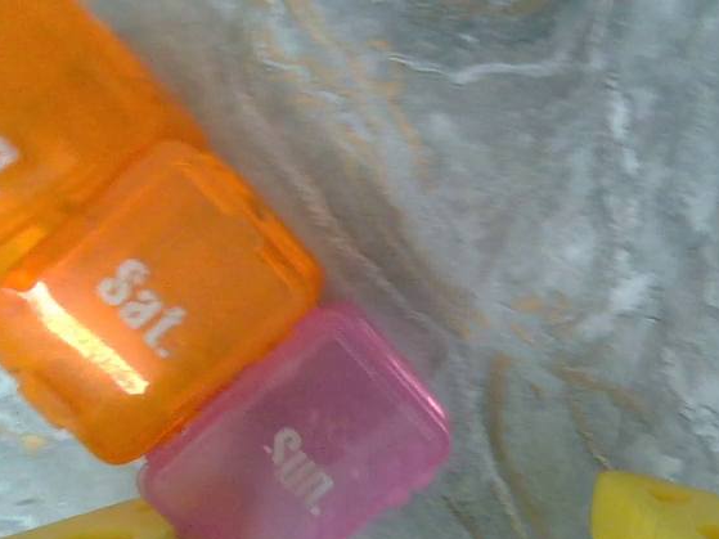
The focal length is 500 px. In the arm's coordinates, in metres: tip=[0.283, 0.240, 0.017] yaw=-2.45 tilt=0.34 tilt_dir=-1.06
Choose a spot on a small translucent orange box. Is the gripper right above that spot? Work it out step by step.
Small translucent orange box: at (171, 283)
Going straight down, the gripper lands at: (413, 491)
Gap right in the picture: about -0.032 m
Gap up in the picture: about 0.042 m
Picture right, in the arm's axes = (cos(yaw), sin(yaw)) = (cos(-2.45), sin(-2.45)) = (-0.770, -0.638)
Picture up, in the arm's axes = (-sin(yaw), cos(yaw)) = (0.638, -0.770)
Move = gap right * picture right + gap up * picture up = -0.032 * (-0.770, -0.638) + 0.042 * (0.638, -0.770) = (0.051, -0.012) m
Goal = tip + move = (0.283, 0.240) + (0.051, -0.012) = (0.334, 0.228) m
Distance to move = sqrt(0.051^2 + (-0.012)^2) = 0.052 m
Lined up (within 0.02 m)? 0.052 >= 0.02, so no
